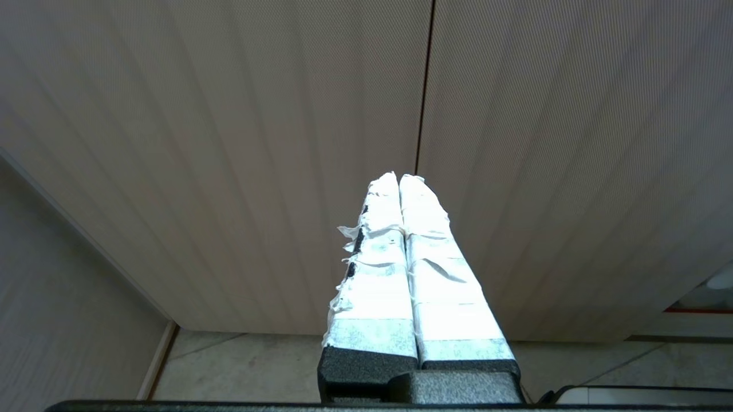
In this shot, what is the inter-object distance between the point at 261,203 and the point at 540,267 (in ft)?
1.294

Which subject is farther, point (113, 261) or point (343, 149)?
point (113, 261)

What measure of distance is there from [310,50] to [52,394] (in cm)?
63.0

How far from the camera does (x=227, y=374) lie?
0.866m

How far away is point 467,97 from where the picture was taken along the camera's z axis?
327 millimetres

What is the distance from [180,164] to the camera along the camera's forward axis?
42.8 centimetres

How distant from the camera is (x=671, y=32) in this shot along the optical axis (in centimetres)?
27.8

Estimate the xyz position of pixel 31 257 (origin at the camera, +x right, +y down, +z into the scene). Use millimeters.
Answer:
(-467, 63, 510)

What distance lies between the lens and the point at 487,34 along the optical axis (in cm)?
28.4

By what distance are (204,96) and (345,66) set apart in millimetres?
143

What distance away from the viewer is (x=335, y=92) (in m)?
0.339

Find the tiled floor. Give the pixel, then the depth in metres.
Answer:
(257, 366), 0.872 metres

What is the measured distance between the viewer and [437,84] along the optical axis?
320mm

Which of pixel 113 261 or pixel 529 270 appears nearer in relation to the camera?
pixel 529 270

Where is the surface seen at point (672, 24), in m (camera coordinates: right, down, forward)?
(0.226, -0.139, 0.273)

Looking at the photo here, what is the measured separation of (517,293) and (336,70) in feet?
1.490

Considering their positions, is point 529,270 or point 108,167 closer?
point 108,167

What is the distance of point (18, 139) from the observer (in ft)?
1.392
